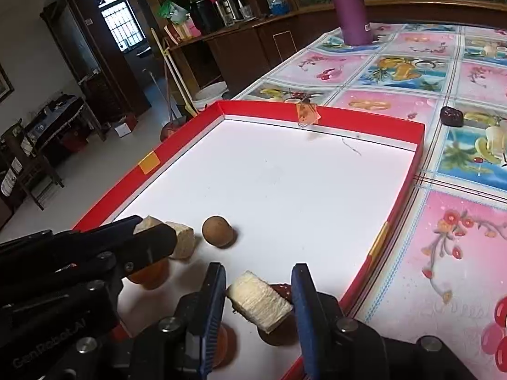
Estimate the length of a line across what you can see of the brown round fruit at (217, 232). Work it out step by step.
Actual size ~ 2.4 cm
Edge pixels: (206, 219), (228, 244)
Apparent size = sqrt((228 - 206)**2 + (244 - 219)**2) = 33 px
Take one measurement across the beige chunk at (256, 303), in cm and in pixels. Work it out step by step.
Actual size ~ 1.7 cm
Edge pixels: (244, 317), (271, 287)
Apparent size = sqrt((271 - 244)**2 + (317 - 287)**2) = 40 px
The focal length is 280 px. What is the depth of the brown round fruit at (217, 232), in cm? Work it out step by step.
Distance from the camera = focal length * actual size / apparent size = 280 * 2.4 / 33 = 20.4 cm
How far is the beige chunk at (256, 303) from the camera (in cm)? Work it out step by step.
Distance from the camera = focal length * actual size / apparent size = 280 * 1.7 / 40 = 11.9 cm
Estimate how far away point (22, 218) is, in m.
2.602
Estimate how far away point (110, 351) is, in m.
0.068
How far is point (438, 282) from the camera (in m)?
0.137
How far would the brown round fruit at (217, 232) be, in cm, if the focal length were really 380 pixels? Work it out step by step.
Distance from the camera = focal length * actual size / apparent size = 380 * 2.4 / 33 = 27.6 cm
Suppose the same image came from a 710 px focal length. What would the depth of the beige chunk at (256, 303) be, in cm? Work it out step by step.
Distance from the camera = focal length * actual size / apparent size = 710 * 1.7 / 40 = 30.2 cm
